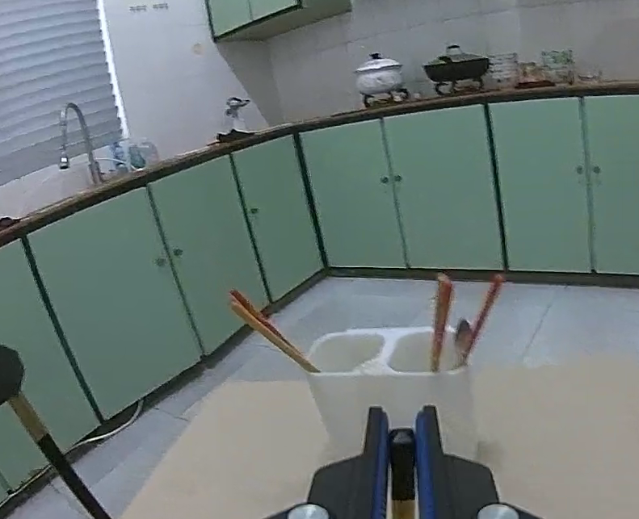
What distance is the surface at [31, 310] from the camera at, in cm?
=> 135.7
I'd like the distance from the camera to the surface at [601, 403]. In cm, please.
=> 43.6
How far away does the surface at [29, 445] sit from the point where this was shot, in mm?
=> 1326
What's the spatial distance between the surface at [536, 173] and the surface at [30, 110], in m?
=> 2.063
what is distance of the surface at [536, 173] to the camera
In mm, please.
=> 1699
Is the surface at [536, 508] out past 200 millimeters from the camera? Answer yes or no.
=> yes
